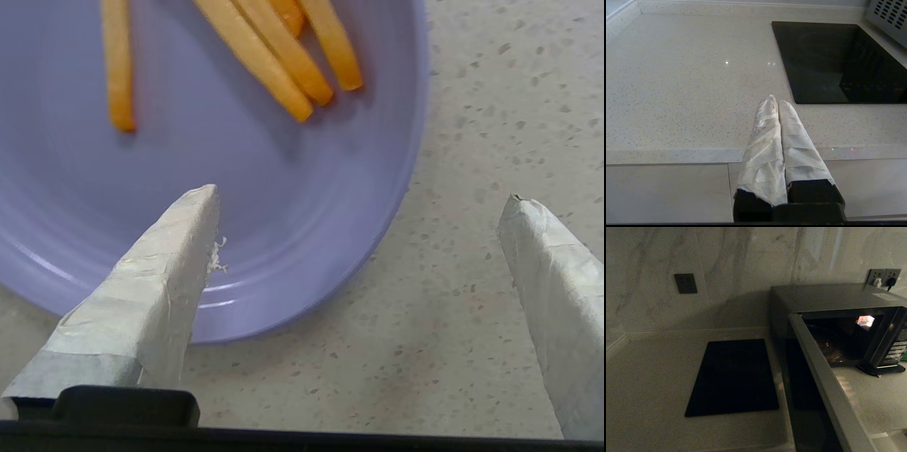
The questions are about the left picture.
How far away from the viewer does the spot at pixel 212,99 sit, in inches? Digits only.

6.0

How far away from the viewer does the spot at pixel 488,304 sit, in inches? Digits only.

6.7

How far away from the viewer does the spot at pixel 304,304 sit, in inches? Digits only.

6.0

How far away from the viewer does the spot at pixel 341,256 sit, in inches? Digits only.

5.8

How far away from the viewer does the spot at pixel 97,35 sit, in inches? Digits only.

5.9

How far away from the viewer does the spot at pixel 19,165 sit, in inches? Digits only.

6.8

